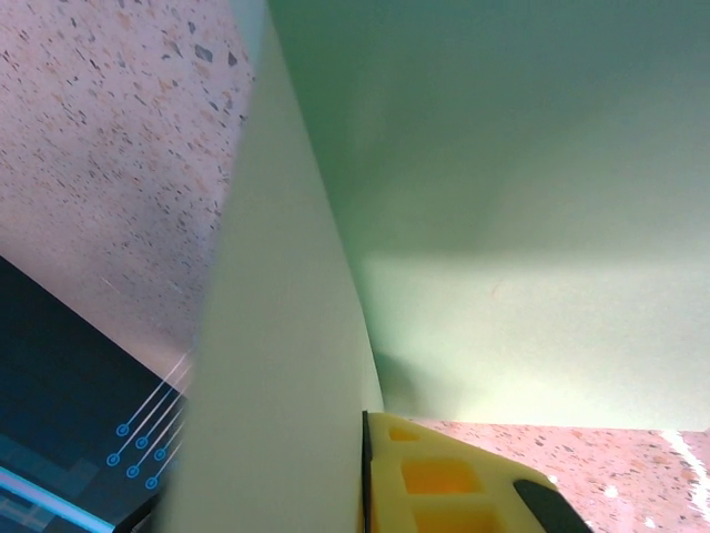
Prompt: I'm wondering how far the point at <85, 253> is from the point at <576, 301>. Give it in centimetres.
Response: About 29.9 centimetres.

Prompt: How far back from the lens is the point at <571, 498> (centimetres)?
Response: About 16.5 centimetres.

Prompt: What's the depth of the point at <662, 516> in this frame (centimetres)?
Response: About 13.7 centimetres.

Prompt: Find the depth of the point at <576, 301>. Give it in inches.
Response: About 3.4 inches.

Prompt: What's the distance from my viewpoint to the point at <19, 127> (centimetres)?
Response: About 17.4 centimetres.

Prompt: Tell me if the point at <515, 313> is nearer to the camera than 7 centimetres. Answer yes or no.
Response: No.

